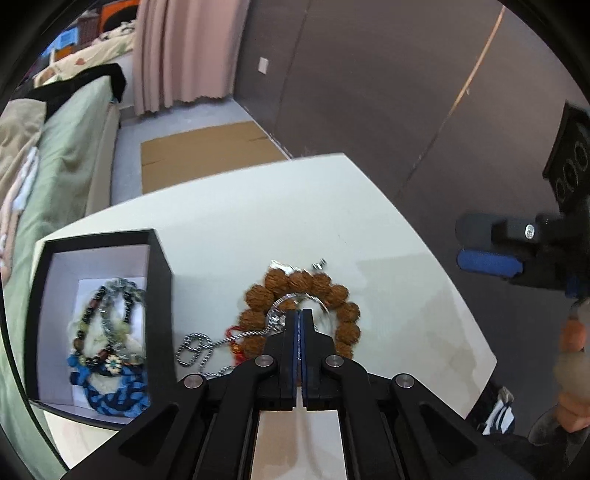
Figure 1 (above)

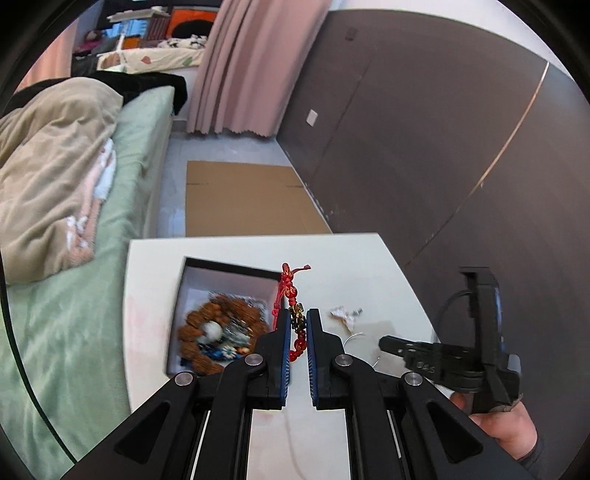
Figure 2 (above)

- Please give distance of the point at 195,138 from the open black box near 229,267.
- 1510 millimetres
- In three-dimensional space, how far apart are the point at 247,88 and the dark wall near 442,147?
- 1246 millimetres
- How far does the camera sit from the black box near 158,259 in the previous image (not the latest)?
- 125 millimetres
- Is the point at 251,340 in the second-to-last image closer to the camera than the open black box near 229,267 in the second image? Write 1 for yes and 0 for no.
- 1
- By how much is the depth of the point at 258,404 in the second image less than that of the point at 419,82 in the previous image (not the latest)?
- 334 millimetres
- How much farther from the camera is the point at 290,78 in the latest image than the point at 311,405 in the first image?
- 1124 millimetres
